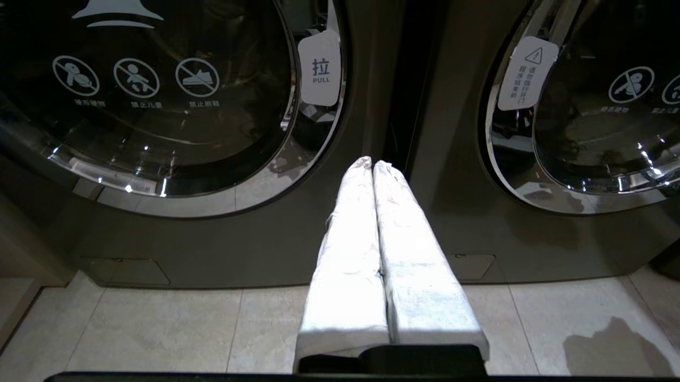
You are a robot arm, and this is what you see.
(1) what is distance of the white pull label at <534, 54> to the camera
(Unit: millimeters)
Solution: 421 millimeters.
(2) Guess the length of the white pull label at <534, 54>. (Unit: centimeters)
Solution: 9.1 centimeters.
